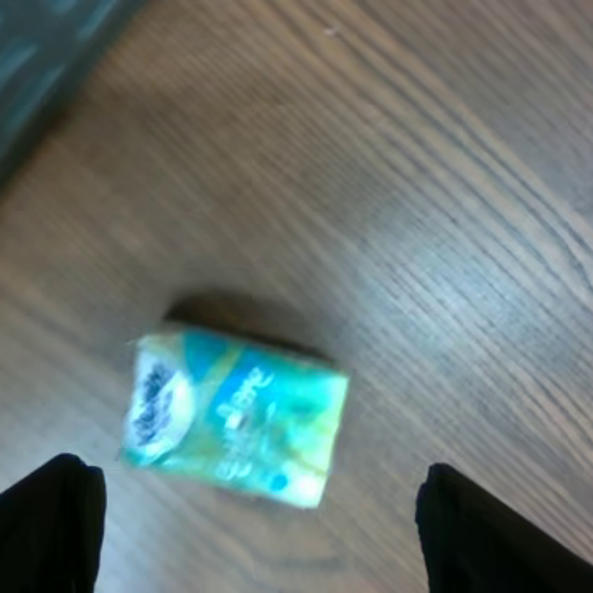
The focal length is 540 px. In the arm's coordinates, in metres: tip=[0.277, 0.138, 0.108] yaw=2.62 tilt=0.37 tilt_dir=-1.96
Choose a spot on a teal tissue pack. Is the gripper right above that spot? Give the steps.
Teal tissue pack: pixel (236, 412)
Going straight down, the gripper lands at: (265, 373)
Offset right in the image ~ -0.010 m
Offset up in the image ~ -0.014 m
Image right, in the arm's axes = (cos(yaw), sin(yaw)) = (cos(2.62), sin(2.62)) = (-0.867, 0.498)
Image up, in the arm's axes = (-sin(yaw), cos(yaw)) = (-0.498, -0.867)
Move = offset right * image right + offset up * image up = -0.010 * (-0.867, 0.498) + (-0.014) * (-0.498, -0.867) = (0.016, 0.007) m
Target = tip + move = (0.277, 0.138) + (0.016, 0.007) = (0.293, 0.145) m
Distance to move = sqrt(0.016**2 + 0.007**2) = 0.017 m
Lined up (within 0.02 m)? 0.017 < 0.02, so yes
